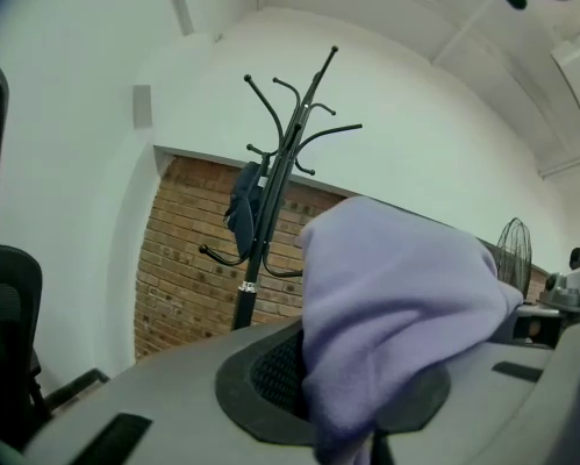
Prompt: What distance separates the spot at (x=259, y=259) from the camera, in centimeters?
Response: 45.3 cm.

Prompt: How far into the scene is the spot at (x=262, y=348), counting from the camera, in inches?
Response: 2.9 in.

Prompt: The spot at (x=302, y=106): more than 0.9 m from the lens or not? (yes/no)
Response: No.

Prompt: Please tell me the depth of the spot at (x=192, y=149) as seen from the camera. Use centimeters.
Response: 78.1 cm.

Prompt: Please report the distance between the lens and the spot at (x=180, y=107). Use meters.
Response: 0.799 m.

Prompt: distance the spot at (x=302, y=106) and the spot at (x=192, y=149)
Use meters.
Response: 0.593 m.

